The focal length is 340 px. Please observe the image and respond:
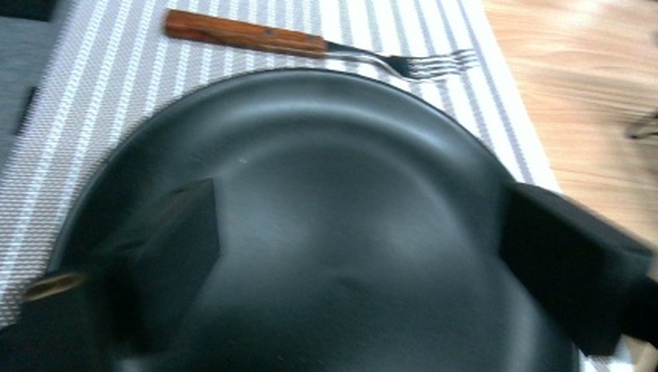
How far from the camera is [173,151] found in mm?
150

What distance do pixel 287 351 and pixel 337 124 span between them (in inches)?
4.51

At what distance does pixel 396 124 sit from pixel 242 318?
0.127 metres

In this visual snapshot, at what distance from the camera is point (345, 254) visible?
0.160 meters

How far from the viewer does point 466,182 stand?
7.26 inches

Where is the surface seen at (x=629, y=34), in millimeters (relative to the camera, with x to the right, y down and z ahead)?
(316, -160, 353)

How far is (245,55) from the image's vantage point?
0.213 meters

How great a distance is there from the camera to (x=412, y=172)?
7.29 inches

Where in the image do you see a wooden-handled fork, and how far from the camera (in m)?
[311, 42], 0.222 m

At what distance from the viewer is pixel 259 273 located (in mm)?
147

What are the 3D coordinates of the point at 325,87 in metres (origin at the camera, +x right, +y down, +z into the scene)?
(-0.002, -0.054, 0.184)

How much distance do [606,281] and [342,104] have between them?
148 millimetres

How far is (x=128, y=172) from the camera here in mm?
138

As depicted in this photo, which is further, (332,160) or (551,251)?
(332,160)

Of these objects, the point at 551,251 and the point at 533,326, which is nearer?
the point at 551,251

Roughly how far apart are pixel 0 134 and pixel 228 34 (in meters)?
0.882

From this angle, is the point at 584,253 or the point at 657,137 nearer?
the point at 584,253

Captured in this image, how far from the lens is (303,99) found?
0.595ft
